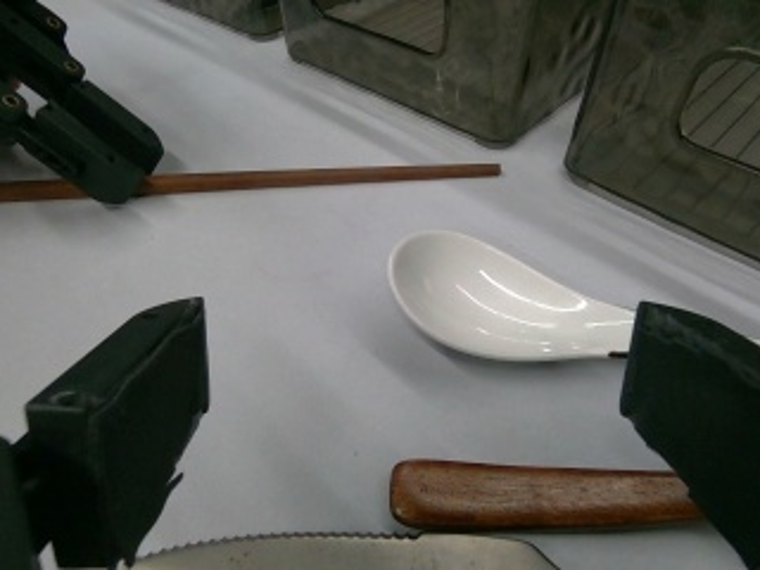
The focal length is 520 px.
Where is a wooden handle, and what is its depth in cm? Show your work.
Position in the image: (452, 495)
Edge pixels: (545, 469), (545, 526)
Apparent size = 526 - 469 = 57 px
Physical size ~ 1.3 cm
Depth = focal length * physical size / apparent size = 520 * 1.3 / 57 = 11.9 cm
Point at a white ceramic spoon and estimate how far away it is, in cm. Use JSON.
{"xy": [476, 300], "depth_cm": 16.0}
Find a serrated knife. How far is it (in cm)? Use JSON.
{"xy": [378, 547], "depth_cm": 12.1}
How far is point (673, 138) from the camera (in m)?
0.168
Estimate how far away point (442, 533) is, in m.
0.123
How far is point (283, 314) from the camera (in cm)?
17.1
